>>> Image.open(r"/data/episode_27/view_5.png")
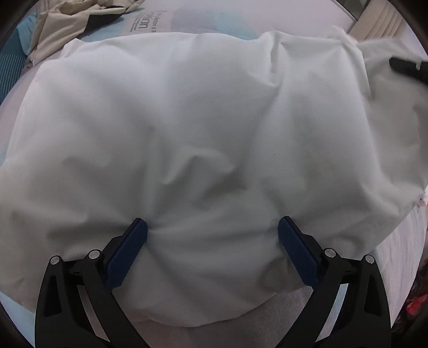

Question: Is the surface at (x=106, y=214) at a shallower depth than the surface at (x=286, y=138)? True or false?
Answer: true

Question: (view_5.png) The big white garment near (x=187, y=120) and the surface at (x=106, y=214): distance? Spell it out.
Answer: nine centimetres

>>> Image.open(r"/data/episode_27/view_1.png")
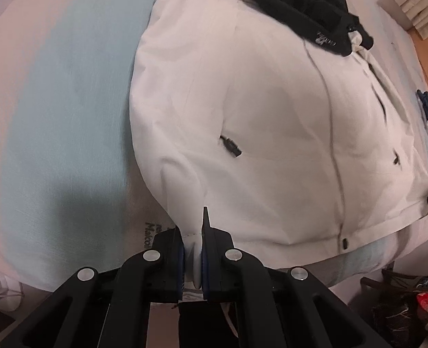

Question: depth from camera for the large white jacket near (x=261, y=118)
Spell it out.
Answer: twenty-four centimetres

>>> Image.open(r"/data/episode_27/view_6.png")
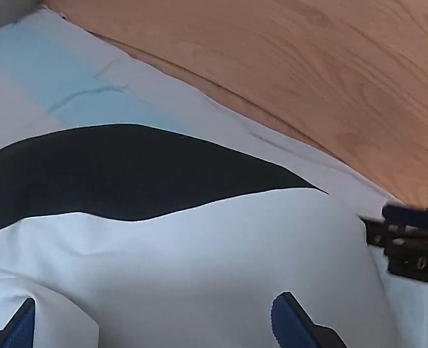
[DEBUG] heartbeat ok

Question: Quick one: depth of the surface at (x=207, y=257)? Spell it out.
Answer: seventeen centimetres

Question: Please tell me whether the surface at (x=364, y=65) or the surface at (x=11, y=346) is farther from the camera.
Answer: the surface at (x=364, y=65)

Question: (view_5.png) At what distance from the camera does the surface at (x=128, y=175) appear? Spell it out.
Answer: eleven centimetres

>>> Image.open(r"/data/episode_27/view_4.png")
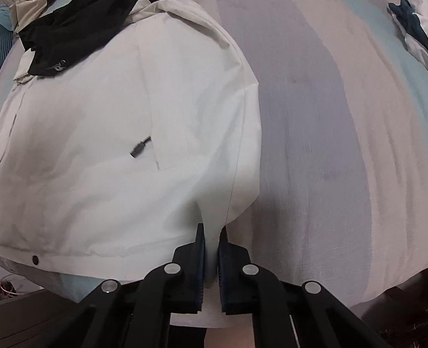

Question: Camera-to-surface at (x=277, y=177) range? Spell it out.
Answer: twenty centimetres

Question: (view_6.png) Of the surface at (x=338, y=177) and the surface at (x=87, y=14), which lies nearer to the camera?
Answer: the surface at (x=338, y=177)

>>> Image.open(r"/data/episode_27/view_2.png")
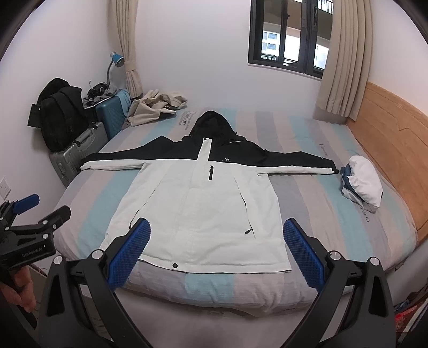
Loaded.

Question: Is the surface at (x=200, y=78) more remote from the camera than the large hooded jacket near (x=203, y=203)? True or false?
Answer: true

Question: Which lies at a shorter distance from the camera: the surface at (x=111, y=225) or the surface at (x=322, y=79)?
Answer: the surface at (x=111, y=225)

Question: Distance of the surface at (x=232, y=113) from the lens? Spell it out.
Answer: one hundred twenty-four centimetres

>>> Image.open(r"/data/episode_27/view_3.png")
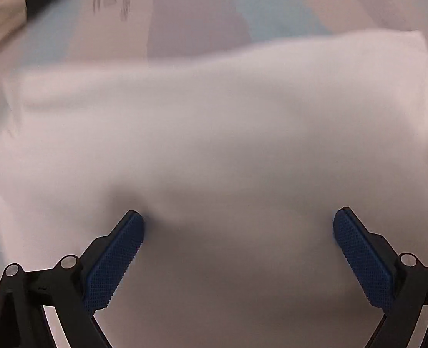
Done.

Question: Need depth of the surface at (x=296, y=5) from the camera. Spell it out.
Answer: thirty centimetres

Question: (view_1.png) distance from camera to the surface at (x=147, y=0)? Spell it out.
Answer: twenty-four centimetres

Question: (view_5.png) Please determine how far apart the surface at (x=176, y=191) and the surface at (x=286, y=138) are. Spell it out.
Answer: nine centimetres

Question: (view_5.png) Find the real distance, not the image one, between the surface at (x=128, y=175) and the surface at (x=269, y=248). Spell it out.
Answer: eleven centimetres

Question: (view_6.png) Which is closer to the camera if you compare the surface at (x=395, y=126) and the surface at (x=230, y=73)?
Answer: the surface at (x=395, y=126)

